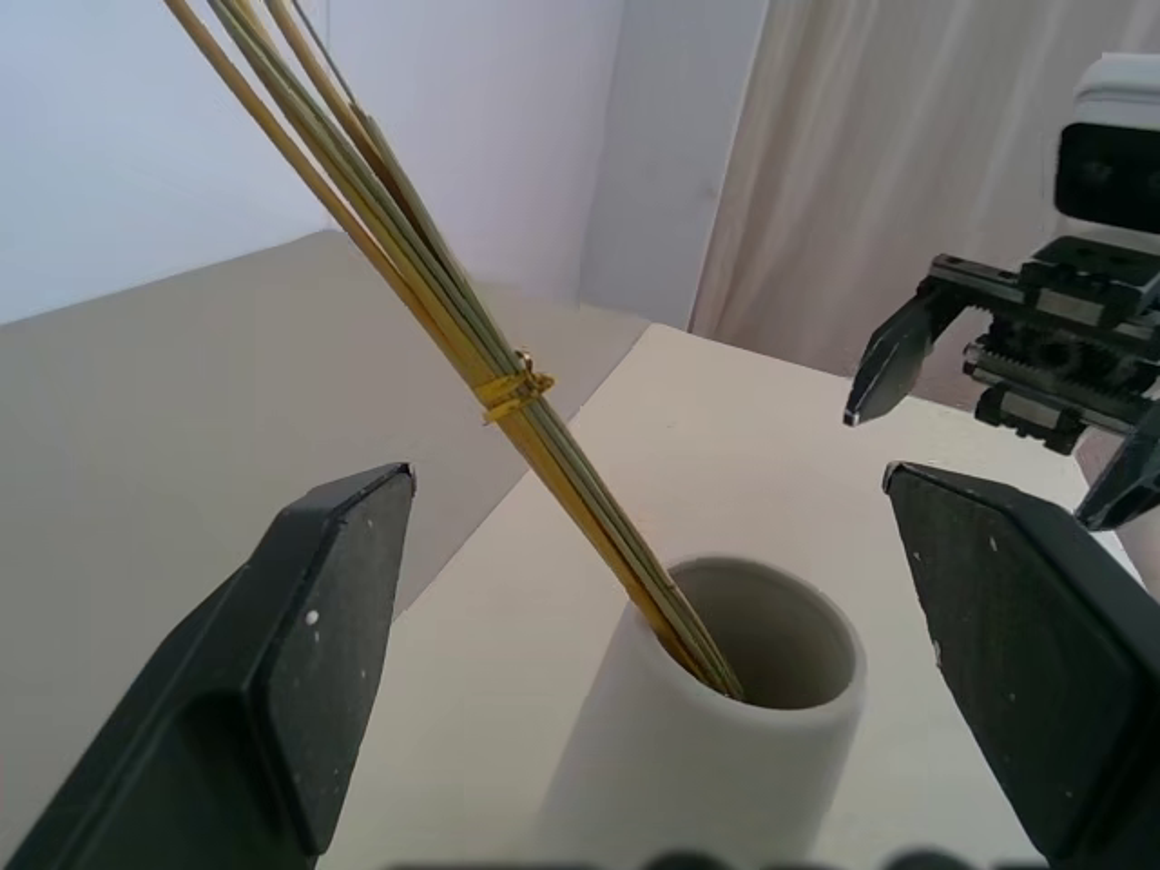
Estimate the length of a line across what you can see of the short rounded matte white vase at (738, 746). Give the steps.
True size ≈ 6.2 cm
Edge pixels: (591, 688), (836, 786)
Size in pixels = sqrt((836 - 591)^2 + (786 - 688)^2) = 264 px
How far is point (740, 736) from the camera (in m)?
0.149
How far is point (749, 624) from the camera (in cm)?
18.8
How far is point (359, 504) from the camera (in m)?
0.081
